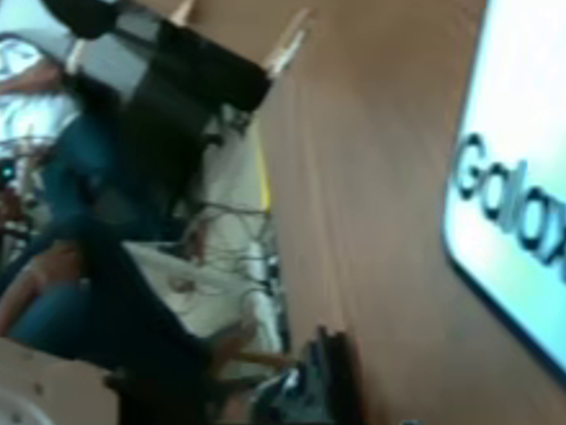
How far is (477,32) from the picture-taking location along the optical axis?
0.551m

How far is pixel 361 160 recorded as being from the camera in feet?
2.109

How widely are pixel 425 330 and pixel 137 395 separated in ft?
0.555

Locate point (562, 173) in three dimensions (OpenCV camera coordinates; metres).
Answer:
(0.028, -0.004, 0.082)

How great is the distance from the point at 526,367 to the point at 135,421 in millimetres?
182

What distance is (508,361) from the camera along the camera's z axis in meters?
0.399

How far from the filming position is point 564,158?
82 millimetres

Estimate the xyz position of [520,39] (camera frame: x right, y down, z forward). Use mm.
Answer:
(27, -20, 95)

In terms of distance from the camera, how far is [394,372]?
48.9cm

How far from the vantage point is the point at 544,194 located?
0.085m

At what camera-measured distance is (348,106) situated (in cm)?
70.2

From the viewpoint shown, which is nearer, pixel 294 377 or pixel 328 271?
pixel 294 377

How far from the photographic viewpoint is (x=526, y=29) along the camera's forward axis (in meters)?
0.094

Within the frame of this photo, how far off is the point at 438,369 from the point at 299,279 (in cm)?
22.6

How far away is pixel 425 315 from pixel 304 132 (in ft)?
1.074

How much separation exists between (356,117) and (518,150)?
59.6cm

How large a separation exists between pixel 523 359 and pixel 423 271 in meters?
0.121

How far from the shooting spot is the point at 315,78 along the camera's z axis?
796 millimetres

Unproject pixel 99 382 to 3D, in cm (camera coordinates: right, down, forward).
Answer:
(-7.9, 7.6, 38.4)
